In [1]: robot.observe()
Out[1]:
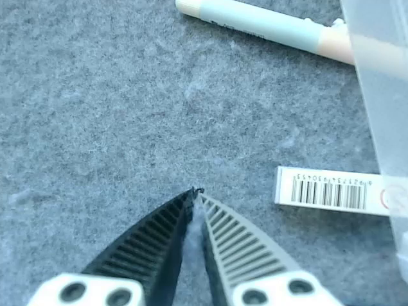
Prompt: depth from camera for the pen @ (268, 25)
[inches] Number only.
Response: 5.3

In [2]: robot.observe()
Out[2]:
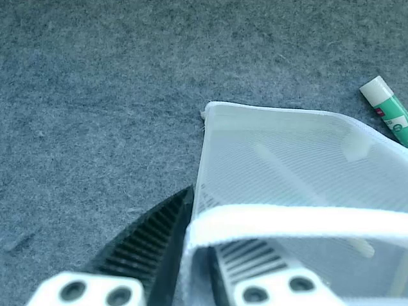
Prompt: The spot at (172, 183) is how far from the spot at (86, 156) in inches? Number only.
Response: 3.5

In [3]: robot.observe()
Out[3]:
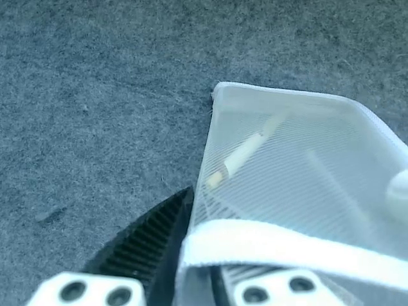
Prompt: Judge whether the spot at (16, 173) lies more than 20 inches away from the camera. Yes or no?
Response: no

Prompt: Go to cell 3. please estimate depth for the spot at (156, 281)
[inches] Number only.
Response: 3.2

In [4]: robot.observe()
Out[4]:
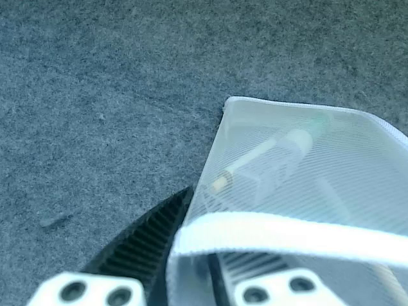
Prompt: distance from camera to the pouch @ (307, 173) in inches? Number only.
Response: 10.0

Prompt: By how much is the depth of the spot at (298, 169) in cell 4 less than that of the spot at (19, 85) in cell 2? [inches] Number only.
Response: 1.7

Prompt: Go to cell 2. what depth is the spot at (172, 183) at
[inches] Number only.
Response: 11.0

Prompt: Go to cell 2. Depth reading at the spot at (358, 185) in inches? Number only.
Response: 10.2

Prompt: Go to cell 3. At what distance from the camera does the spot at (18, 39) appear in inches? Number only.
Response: 11.6

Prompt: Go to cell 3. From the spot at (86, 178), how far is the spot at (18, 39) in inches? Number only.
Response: 6.4

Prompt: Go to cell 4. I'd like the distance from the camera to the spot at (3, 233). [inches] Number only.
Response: 10.7

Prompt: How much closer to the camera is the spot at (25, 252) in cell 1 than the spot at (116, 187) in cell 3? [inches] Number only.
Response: 5.0

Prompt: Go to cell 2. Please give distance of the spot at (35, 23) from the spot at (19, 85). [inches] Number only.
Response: 2.7

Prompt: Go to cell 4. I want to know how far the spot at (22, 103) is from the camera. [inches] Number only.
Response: 11.4

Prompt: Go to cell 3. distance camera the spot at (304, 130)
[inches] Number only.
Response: 10.1

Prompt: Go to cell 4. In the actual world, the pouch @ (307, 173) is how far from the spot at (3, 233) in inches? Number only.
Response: 11.2

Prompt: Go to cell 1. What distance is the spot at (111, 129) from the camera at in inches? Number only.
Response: 5.9

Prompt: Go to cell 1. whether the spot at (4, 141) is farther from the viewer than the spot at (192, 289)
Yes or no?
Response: yes

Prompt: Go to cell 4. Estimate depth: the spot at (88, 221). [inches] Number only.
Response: 10.6

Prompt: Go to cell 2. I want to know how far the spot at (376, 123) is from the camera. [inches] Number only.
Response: 10.9

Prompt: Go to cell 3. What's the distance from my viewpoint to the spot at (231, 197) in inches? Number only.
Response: 10.0

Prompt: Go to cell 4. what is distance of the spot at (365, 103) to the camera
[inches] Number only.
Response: 10.8

